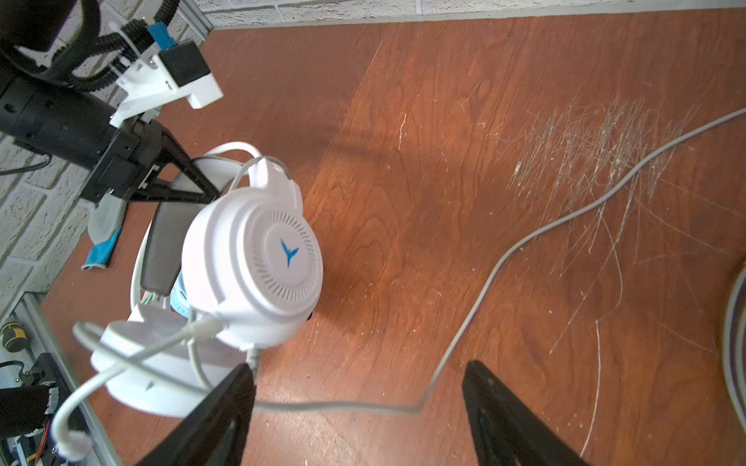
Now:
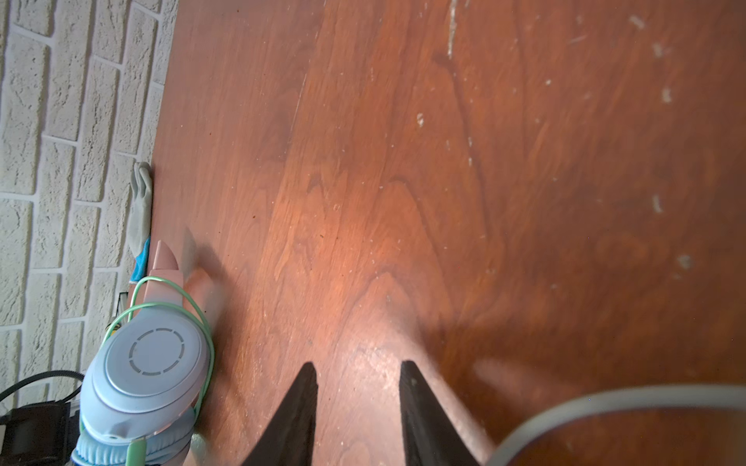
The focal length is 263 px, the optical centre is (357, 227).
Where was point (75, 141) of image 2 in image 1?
hidden
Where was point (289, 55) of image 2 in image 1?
[321, 128]
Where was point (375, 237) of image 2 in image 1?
[369, 205]
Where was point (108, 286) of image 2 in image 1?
[15, 281]
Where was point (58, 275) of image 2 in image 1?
out of view
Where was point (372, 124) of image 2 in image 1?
[368, 165]
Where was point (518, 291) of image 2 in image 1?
[418, 214]
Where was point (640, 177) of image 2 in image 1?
[443, 186]
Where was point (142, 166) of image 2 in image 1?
hidden
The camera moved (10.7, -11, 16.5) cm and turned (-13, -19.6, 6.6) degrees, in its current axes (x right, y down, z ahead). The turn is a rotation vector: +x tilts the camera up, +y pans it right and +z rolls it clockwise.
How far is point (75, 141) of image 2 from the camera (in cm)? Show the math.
Match in image 1: hidden, so can't triangulate
Depth by eye ≈ 52.1 cm
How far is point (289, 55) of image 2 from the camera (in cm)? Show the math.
Match in image 1: (321, 128)
Lens distortion: small, but non-square pixels can throw off triangulation
Depth by eye ≈ 19.8 cm
